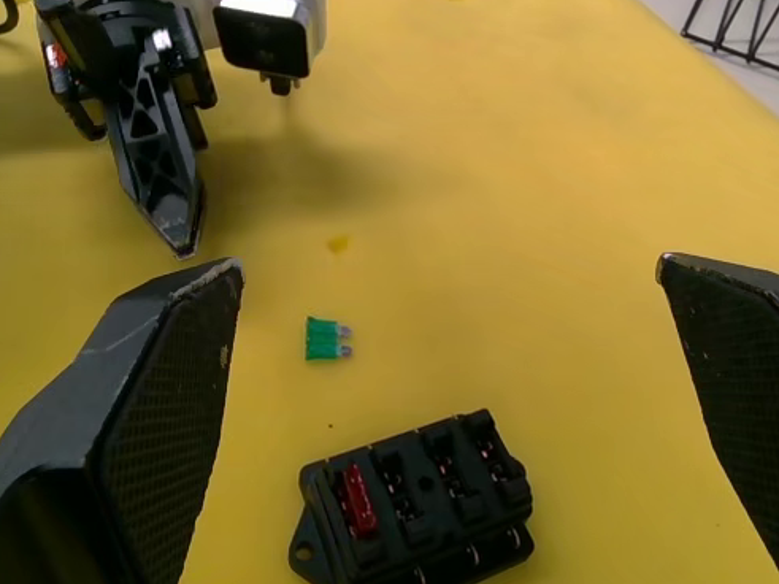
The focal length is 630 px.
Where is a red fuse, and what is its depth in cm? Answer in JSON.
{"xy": [357, 499], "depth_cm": 18.3}
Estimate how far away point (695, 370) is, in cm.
9.5
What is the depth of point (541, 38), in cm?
49.0
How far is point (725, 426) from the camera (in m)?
0.085
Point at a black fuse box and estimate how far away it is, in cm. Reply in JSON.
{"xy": [418, 514], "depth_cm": 18.6}
